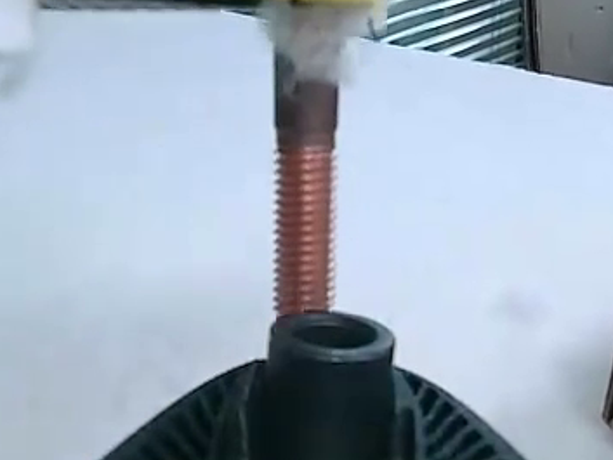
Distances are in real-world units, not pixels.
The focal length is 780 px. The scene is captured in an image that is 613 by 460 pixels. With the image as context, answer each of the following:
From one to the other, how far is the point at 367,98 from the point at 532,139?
94 millimetres

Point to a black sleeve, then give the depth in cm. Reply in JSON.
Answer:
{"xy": [327, 441], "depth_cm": 11.6}

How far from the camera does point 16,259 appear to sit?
0.289 metres

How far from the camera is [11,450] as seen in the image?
0.684 ft

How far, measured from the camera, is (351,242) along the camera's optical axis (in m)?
0.294

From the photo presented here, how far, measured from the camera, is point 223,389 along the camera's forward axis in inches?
4.78

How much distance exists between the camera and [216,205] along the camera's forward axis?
320 millimetres

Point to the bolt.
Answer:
(306,214)

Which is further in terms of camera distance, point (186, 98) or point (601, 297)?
point (186, 98)

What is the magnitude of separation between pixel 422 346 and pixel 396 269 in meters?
0.043

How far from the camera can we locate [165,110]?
412 millimetres

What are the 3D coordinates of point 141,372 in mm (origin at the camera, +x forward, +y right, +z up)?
(233, -49, -42)

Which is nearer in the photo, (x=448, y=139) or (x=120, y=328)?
(x=120, y=328)

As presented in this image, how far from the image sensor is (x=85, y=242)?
0.298m

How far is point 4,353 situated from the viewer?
0.799 feet

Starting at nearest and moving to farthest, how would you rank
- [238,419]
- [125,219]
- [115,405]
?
[238,419], [115,405], [125,219]

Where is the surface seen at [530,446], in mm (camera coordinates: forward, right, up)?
(203, 59, -58)

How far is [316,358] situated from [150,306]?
0.518 feet

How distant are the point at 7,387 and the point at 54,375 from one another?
0.013 meters
